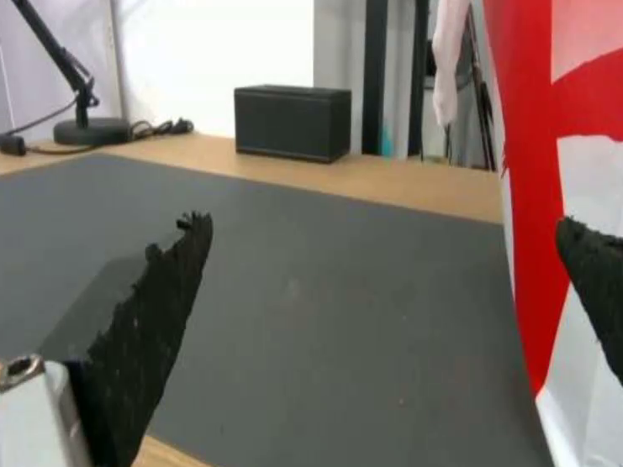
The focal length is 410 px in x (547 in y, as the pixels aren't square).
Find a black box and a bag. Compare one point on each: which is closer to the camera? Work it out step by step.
Black box: pixel (293, 123), depth ~ 76.3 cm
Bag: pixel (617, 93), depth ~ 17.0 cm
Compare the depths: 17.0 < 76.3
Closer: bag
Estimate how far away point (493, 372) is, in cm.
28.6
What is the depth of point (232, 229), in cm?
48.8
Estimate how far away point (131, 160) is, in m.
0.742
